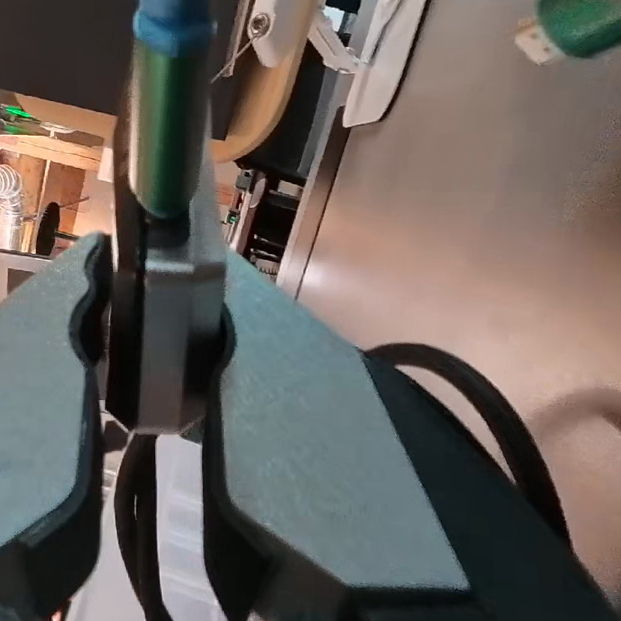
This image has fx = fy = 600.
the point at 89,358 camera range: 10.3 centimetres.
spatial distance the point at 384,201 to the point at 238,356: 27.7 centimetres.
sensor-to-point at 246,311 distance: 10.6 centimetres.
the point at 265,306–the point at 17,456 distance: 5.1 centimetres.
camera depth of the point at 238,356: 9.6 centimetres.
